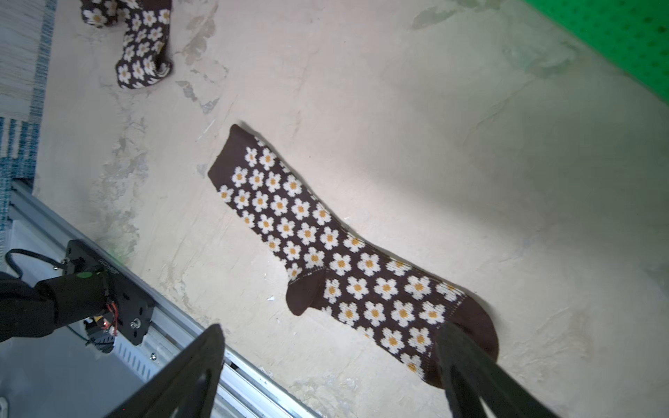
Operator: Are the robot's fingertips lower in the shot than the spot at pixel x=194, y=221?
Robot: yes
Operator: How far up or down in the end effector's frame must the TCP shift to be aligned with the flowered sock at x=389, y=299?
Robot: down by 8 centimeters
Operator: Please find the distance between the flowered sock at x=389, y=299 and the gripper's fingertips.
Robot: 14 centimeters
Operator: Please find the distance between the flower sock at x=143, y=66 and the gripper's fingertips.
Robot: 37 centimeters
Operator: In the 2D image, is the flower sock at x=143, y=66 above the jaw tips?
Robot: yes
